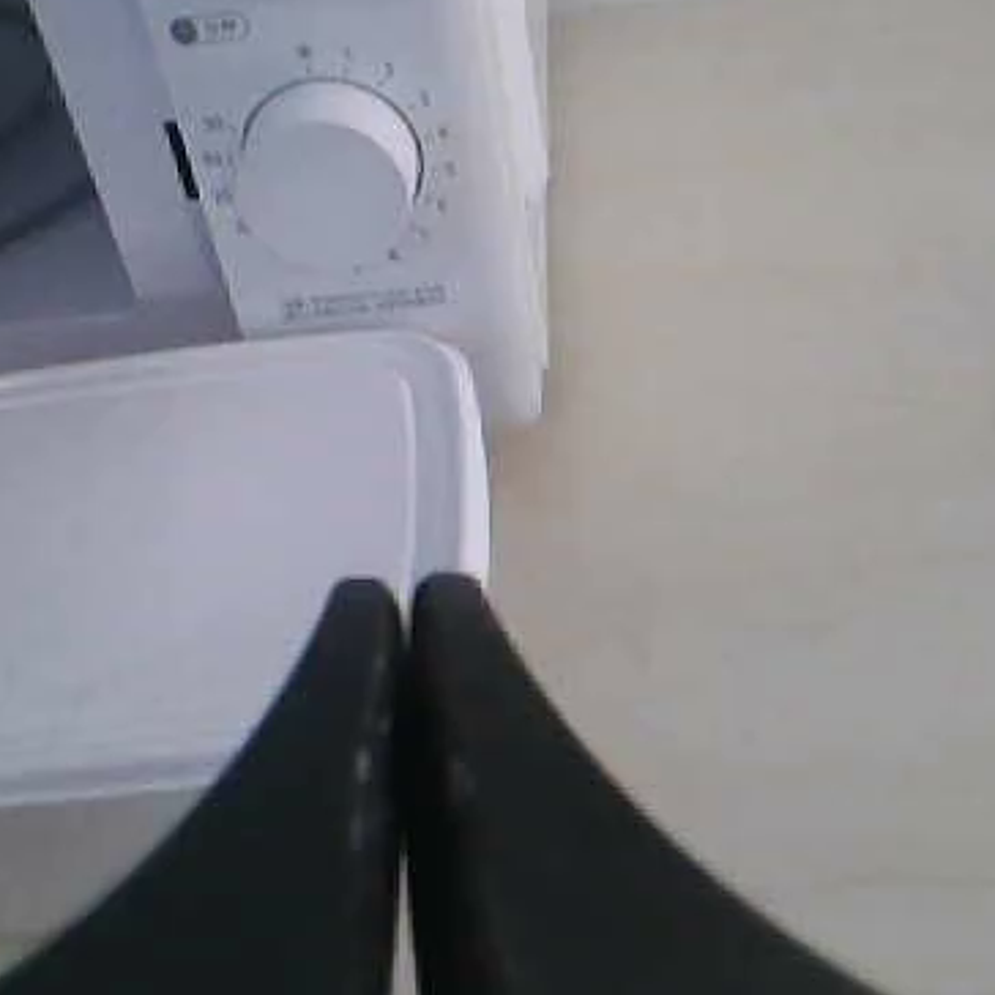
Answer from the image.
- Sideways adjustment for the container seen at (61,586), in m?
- left: 0.078 meters
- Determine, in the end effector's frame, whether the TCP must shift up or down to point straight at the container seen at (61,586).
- down
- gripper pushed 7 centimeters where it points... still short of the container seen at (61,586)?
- yes
